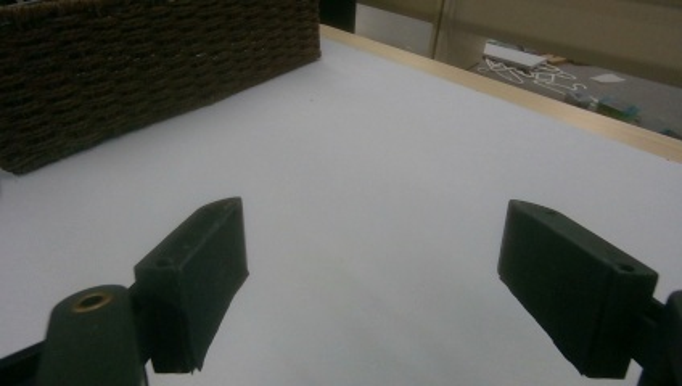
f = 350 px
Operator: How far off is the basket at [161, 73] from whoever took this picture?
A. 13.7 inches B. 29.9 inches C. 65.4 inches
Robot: A. 13.7 inches
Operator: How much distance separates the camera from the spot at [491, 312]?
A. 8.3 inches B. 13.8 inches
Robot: A. 8.3 inches
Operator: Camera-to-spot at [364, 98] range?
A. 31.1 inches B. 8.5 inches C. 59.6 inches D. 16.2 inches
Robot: D. 16.2 inches
